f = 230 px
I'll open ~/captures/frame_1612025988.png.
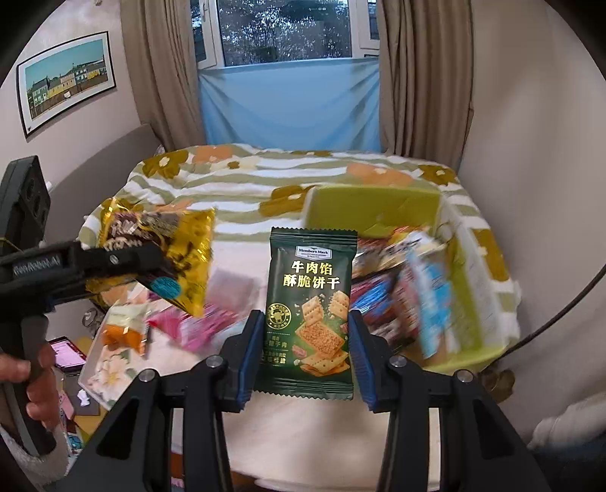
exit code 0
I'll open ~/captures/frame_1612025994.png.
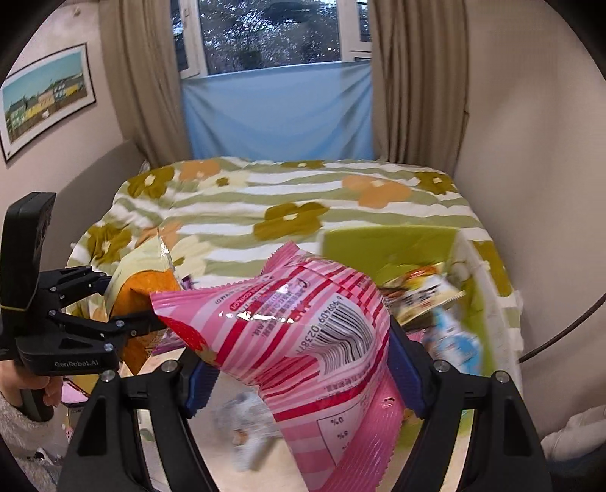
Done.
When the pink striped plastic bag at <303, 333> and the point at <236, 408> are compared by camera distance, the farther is the point at <236, 408>.
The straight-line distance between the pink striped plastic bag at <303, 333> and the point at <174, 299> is 49 mm.
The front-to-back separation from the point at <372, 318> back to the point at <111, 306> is 45 mm.
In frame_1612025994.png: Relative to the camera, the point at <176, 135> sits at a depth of 1192 mm.
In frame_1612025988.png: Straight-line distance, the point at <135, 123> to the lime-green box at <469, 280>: 2018 mm.
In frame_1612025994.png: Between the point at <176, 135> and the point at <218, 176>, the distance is 533 mm.
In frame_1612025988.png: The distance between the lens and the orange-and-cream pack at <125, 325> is 312 mm.
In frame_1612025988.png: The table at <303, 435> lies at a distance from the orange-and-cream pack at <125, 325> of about 348 mm.
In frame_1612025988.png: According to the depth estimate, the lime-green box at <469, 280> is 273 mm from the camera.
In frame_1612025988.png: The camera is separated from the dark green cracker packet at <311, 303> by 118 mm.
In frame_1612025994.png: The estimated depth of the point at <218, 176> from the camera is 1128 mm.
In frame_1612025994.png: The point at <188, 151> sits 1361 mm from the camera.
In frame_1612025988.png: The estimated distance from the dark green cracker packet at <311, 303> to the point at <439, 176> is 1210 mm.
